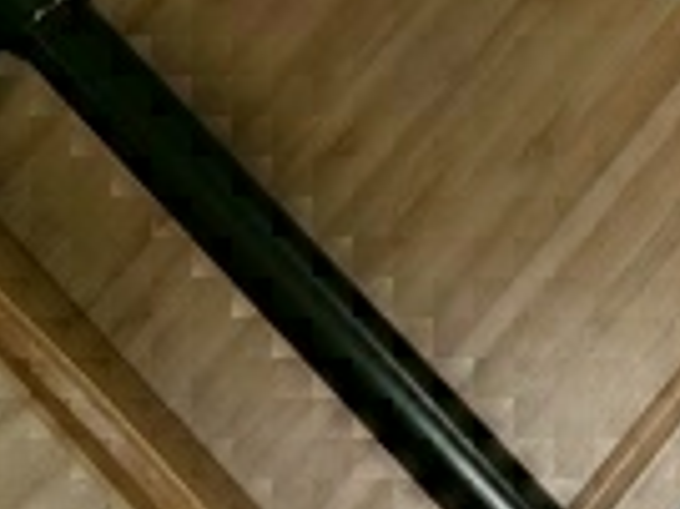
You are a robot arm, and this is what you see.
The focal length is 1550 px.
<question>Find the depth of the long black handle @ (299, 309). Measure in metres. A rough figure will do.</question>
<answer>0.38 m.</answer>
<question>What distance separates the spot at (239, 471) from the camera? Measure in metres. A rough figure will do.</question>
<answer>0.45 m.</answer>
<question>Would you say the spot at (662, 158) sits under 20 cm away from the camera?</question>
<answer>No.</answer>
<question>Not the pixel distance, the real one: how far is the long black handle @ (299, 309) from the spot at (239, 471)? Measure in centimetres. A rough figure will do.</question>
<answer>9 cm.</answer>
